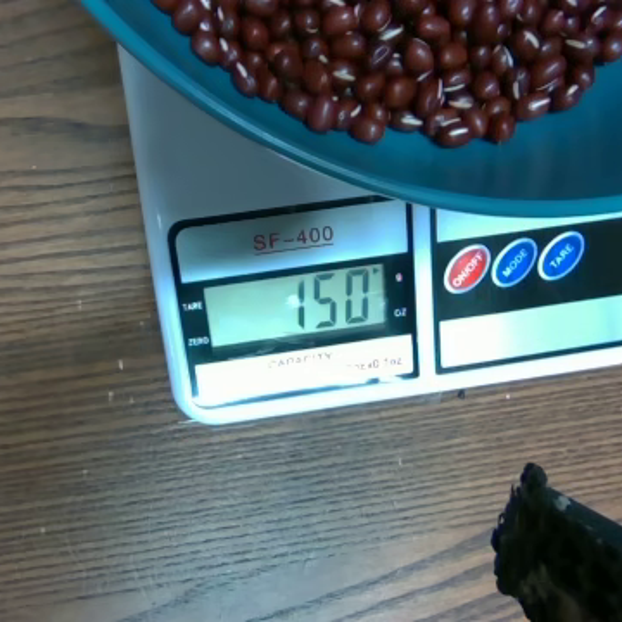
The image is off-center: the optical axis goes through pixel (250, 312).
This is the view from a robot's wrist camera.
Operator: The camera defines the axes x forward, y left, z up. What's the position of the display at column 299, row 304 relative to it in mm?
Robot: (162, -15, 2)
